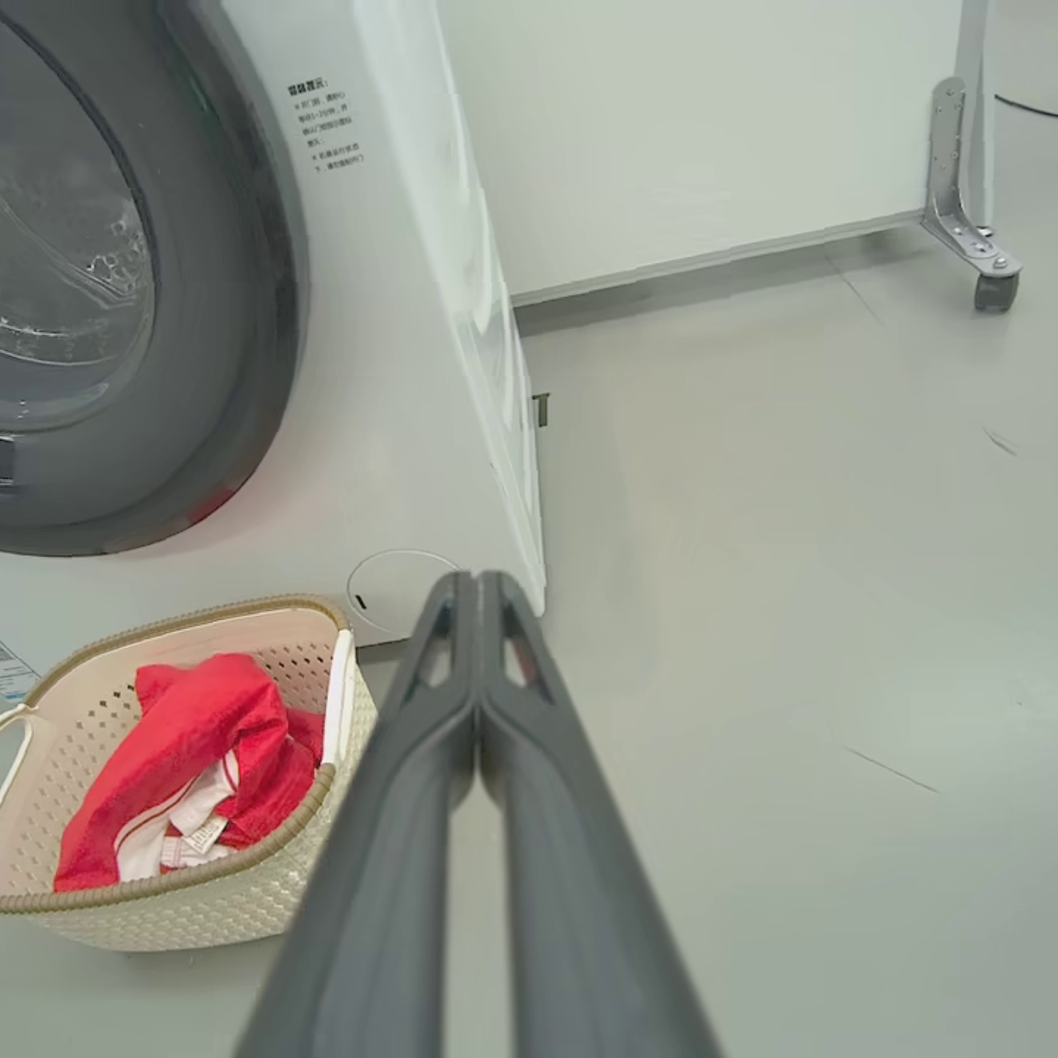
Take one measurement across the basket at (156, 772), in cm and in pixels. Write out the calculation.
Real span ≈ 24.1 cm
Endpoints: (130, 632), (189, 947)
Span in the image = √((189 - 130)² + (947 - 632)²) = 320 px
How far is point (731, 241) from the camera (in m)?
0.989
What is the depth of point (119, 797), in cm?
49.0
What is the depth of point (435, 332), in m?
0.461
